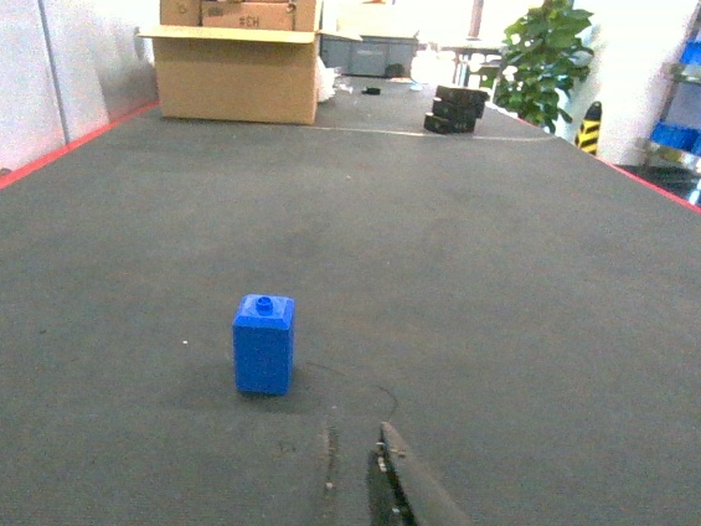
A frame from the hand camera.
Which way should I jog the tool to line it up with the small bright blue plastic block at <263, 325>, left or right?
Answer:
left
Estimate how much forward motion is left before the fingertips draw even with the small bright blue plastic block at <263, 325>. In cm, please. No need to be exact.
Answer:
26 cm
